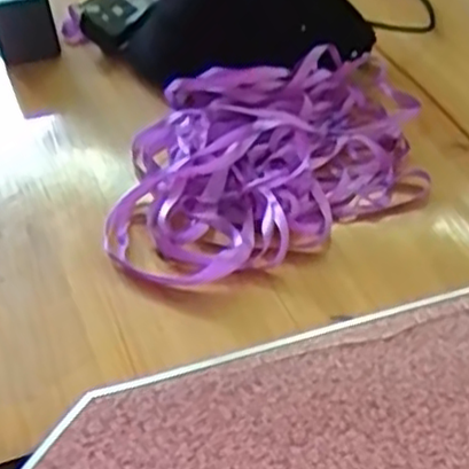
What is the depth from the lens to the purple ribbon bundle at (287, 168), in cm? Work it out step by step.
Edge pixels: (104, 229), (409, 146)
Physical size across the line of sight ≈ 25.7 cm
Size in the image = sqrt((409 - 104)^2 + (229 - 146)^2) = 316 px
Focal length ≈ 790 px
Distance = focal length * physical size / size in the image = 790 * 25.7 / 316 = 64.2 cm
